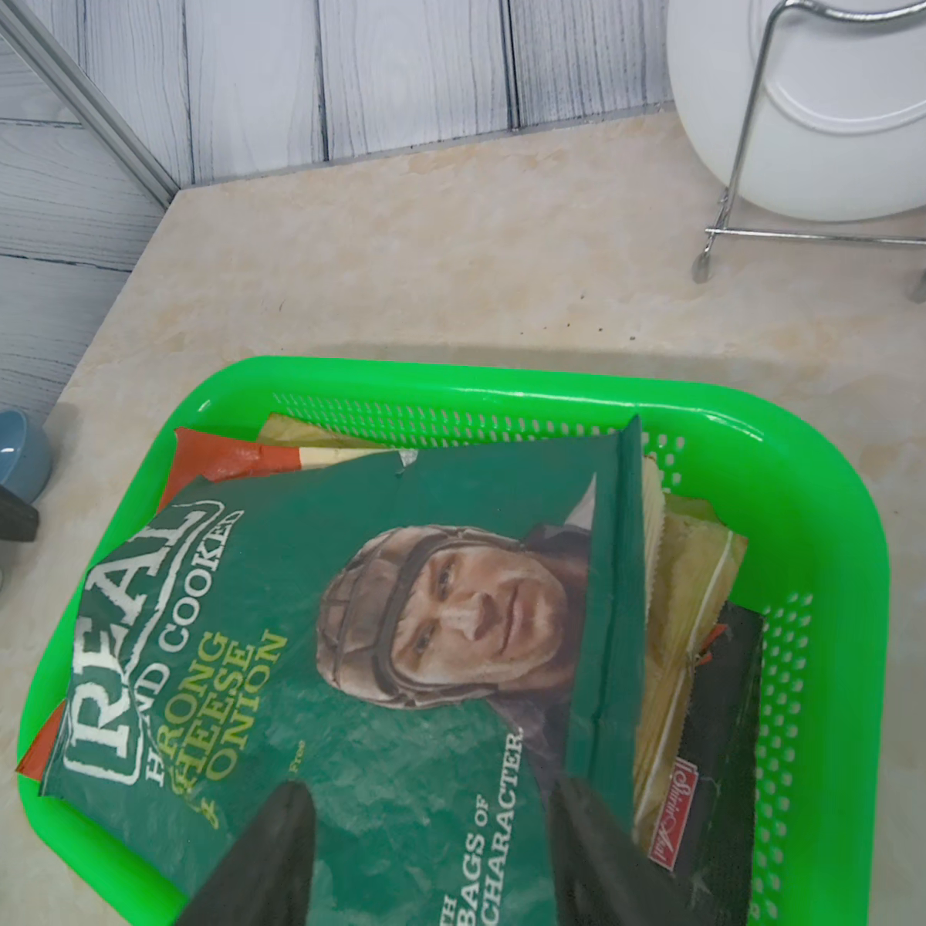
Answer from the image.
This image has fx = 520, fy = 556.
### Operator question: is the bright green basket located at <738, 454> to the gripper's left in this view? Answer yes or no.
No.

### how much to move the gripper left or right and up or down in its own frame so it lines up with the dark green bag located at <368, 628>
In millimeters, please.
Left by 28 millimeters, down by 52 millimeters.

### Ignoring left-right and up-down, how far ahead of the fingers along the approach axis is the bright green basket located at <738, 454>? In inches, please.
About 5.1 inches.

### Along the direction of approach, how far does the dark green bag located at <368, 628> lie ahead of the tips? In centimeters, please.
About 10.3 centimeters.

